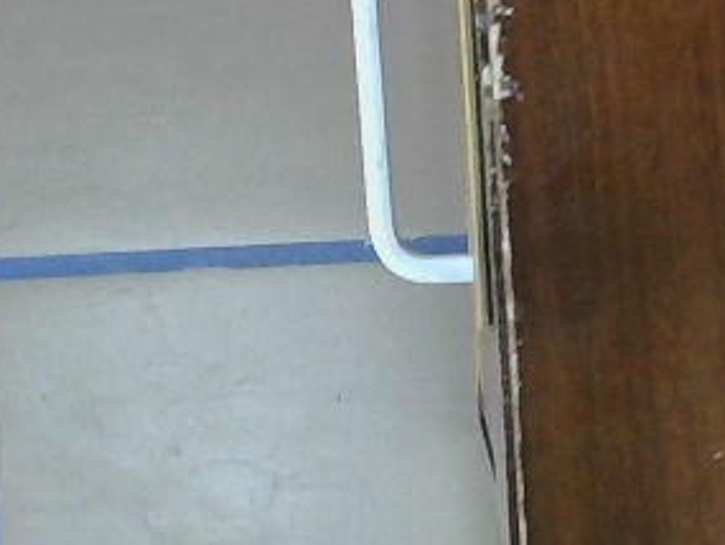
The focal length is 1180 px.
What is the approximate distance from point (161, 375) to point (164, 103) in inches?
4.68

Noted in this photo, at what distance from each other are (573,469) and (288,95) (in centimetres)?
25.4

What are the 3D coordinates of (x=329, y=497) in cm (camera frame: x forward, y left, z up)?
(52.6, 1.5, -10.1)

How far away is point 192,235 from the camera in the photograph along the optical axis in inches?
20.17

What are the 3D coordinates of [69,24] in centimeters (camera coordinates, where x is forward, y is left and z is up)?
(50.3, 12.4, 10.5)

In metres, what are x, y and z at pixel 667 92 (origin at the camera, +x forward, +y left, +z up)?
(0.289, -0.075, 0.044)

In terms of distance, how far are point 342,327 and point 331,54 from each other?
11.7 centimetres

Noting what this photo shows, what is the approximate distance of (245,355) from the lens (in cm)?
51.9

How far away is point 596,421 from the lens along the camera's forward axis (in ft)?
0.981

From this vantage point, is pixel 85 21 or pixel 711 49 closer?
pixel 711 49

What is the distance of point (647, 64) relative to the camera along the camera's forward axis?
0.946 ft

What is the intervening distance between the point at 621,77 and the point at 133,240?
0.280 meters

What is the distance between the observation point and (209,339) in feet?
1.701

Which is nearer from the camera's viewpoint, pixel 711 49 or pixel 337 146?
pixel 711 49

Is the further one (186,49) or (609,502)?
(186,49)

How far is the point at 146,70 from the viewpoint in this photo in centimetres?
50.5

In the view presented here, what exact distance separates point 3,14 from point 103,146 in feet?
0.226

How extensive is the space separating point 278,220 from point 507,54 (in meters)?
0.235

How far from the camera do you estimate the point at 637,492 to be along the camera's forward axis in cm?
30.1

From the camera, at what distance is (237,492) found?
0.527 meters

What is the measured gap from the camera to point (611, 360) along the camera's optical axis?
0.297 m
